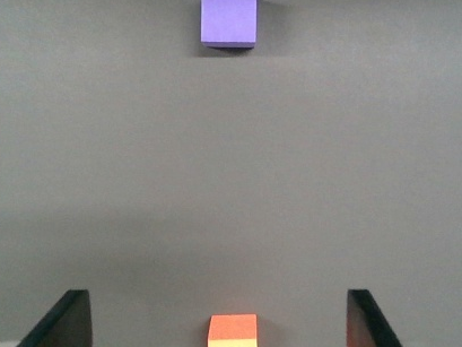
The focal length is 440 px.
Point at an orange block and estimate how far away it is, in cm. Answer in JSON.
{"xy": [232, 332], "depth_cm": 55.1}
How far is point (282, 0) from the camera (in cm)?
52.9
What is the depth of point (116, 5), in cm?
53.3
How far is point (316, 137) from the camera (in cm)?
55.0
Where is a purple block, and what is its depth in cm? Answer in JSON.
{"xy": [227, 7], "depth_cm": 47.8}
